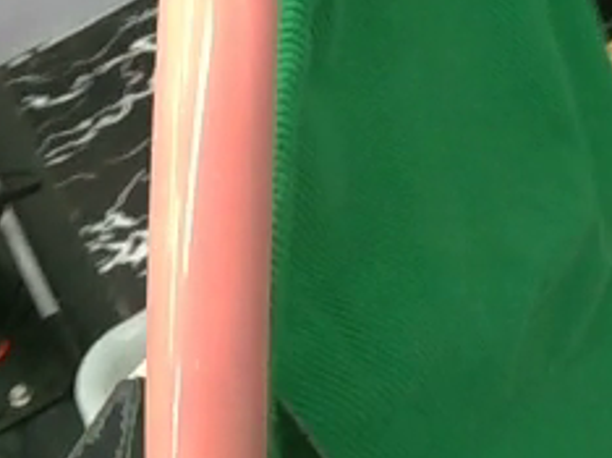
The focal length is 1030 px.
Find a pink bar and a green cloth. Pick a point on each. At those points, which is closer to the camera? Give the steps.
Pink bar: pixel (218, 19), depth ≈ 9.5 cm
Green cloth: pixel (466, 257), depth ≈ 18.6 cm
Compare the depths: 9.5 < 18.6
Closer: pink bar
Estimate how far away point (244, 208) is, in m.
0.094
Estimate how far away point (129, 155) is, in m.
0.814
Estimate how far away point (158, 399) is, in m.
0.094
